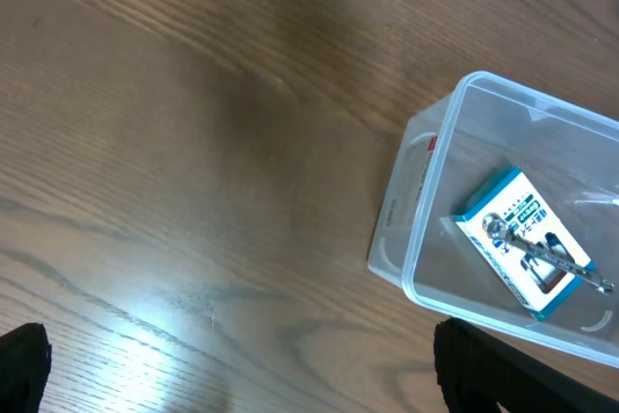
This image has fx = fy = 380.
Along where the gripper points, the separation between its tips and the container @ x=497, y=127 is 0.312 m.
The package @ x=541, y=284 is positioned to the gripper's right.
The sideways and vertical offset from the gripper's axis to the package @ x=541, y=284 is 0.280 m right and 0.158 m down.
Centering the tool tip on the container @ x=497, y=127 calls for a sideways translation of 0.251 m right.
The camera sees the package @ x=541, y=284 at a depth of 0.363 m.
